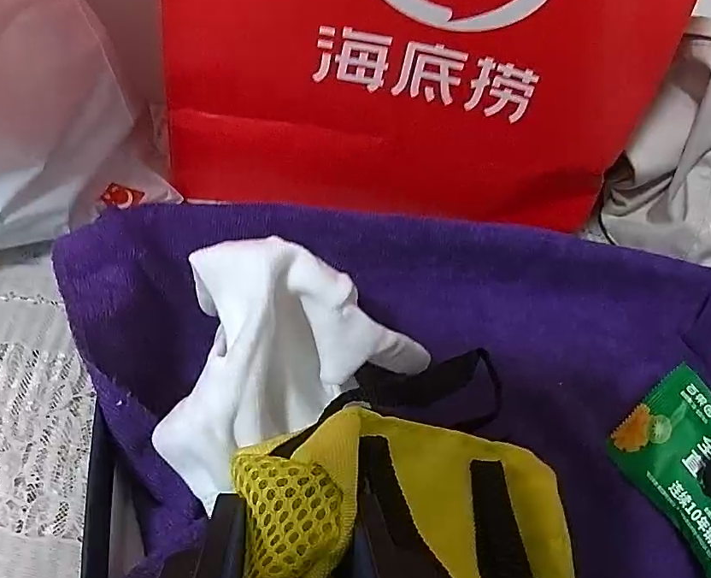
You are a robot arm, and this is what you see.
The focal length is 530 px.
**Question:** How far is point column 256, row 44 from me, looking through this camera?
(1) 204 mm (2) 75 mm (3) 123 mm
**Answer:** (1)

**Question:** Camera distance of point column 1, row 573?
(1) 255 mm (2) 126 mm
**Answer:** (2)

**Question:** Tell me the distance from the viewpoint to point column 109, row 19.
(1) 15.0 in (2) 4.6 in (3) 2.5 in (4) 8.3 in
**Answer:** (4)

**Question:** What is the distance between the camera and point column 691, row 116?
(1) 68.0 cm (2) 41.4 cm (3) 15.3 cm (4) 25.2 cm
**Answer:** (4)

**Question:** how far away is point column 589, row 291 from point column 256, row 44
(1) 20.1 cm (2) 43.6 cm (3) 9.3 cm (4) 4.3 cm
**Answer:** (1)

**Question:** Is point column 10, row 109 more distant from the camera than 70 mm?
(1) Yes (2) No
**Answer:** (1)

